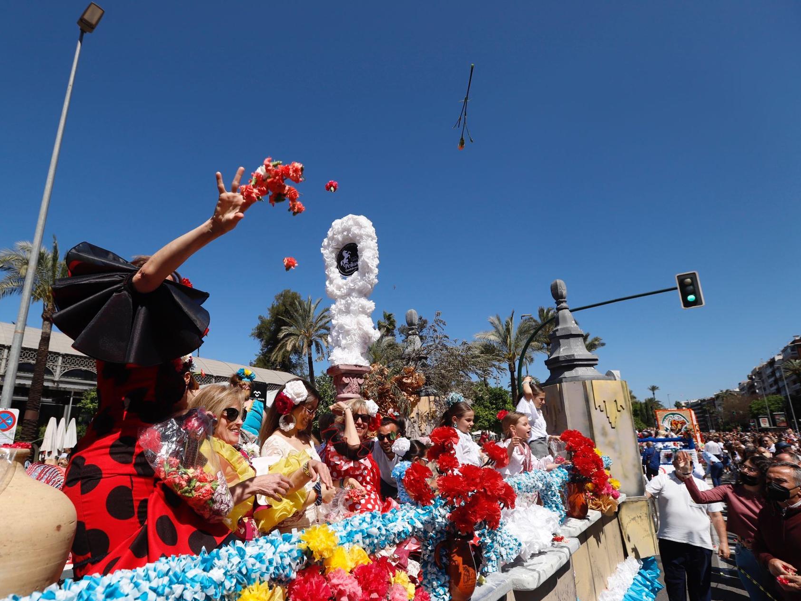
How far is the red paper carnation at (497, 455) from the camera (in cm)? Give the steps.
Edge pixels: (489, 441), (506, 466)
Physical size ≈ 24.5 cm
Size in the image = sqrt((506 - 489)^2 + (466 - 441)^2) = 30 px
Focal length ≈ 450 px
Depth = focal length * physical size / size in the image = 450 * 24.5 / 30 = 367.5 cm
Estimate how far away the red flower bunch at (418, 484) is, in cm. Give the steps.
Edge pixels: (419, 462), (419, 503)
Physical size ≈ 26.1 cm
Size in the image = 503 - 462 = 41 px
Depth = focal length * physical size / size in the image = 450 * 26.1 / 41 = 286.5 cm
